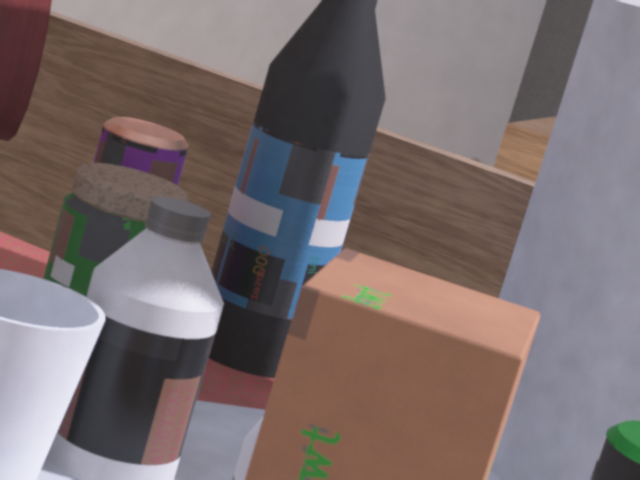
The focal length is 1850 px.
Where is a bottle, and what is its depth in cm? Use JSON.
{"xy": [144, 352], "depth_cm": 87.9}
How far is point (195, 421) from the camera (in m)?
1.024
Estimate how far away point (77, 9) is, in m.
4.045
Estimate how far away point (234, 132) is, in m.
1.397
